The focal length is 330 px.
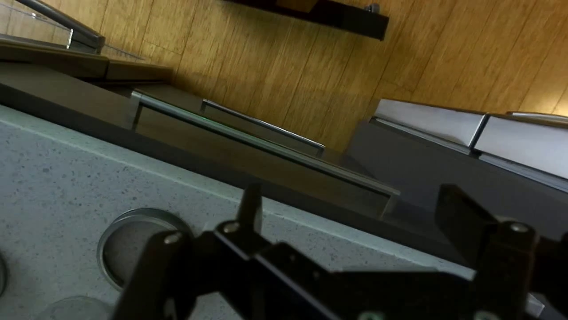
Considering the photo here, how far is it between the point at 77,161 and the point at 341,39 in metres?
1.012

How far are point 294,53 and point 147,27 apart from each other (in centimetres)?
49.6

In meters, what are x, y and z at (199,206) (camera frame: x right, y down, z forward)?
(-0.082, 0.043, 0.307)

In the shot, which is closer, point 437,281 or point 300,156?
point 437,281

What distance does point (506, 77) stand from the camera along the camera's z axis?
120.0cm

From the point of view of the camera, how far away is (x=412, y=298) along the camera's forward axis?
3.35 inches

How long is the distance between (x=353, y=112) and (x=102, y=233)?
101.7cm

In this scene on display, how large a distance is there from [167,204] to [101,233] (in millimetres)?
69

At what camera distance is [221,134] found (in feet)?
1.206

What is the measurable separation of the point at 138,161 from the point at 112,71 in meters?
0.463

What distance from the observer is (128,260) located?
0.315 meters

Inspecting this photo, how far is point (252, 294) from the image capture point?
0.098 m

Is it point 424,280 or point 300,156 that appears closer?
point 424,280

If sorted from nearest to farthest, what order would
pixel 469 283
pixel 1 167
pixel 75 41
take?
pixel 469 283
pixel 1 167
pixel 75 41

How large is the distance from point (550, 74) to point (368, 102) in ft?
2.234

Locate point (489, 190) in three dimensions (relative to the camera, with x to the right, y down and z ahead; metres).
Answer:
(0.305, 0.045, 0.490)

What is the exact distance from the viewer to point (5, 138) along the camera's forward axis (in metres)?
0.281

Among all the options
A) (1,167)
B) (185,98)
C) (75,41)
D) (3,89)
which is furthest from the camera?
(185,98)

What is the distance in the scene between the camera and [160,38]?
43.03 inches

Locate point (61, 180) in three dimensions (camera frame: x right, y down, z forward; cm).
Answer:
(-20.2, 1.7, 29.3)

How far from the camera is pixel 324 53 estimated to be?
3.732ft

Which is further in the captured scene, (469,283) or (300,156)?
(300,156)

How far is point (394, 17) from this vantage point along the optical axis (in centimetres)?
112.3
